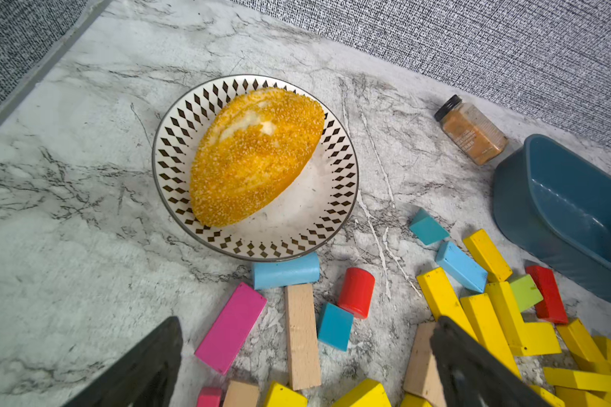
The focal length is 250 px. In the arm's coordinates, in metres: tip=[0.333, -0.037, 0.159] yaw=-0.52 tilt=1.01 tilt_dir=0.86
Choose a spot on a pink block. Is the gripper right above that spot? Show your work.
Pink block: at (231, 326)
Where the gripper would land: (253, 332)
Error right in the picture ≈ -0.019 m
Error up in the picture ≈ 0.004 m
Picture right, in the arm's axes = (cos(yaw), sin(yaw)) = (cos(-0.52), sin(-0.52)) = (0.868, -0.497)
Picture up, in the arm's axes = (-sin(yaw), cos(yaw)) = (0.497, 0.868)
Move = error right × picture right + error up × picture up = -0.019 × (0.868, -0.497) + 0.004 × (0.497, 0.868) = (-0.015, 0.013) m
Goal = tip + move = (0.333, -0.037) + (-0.015, 0.013) = (0.318, -0.024) m
Distance to move = √((-0.015)² + 0.013²) = 0.01985 m
Lined up (within 0.02 m)? 0.01985 < 0.02, so yes
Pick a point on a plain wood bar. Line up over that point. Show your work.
Plain wood bar: at (301, 334)
Where the gripper would land: (253, 332)
Error right in the picture ≈ 0.039 m
Error up in the picture ≈ -0.002 m
Picture right, in the arm's axes = (cos(yaw), sin(yaw)) = (cos(-0.52), sin(-0.52)) = (0.868, -0.497)
Picture up, in the arm's axes = (-sin(yaw), cos(yaw)) = (0.497, 0.868)
Move = error right × picture right + error up × picture up = 0.039 × (0.868, -0.497) + (-0.002) × (0.497, 0.868) = (0.033, -0.021) m
Goal = tip + move = (0.333, -0.037) + (0.033, -0.021) = (0.366, -0.058) m
Distance to move = √(0.033² + (-0.021)²) = 0.039 m
Lined up to begin with (within 0.02 m)? 0.039 ≥ 0.02, so no
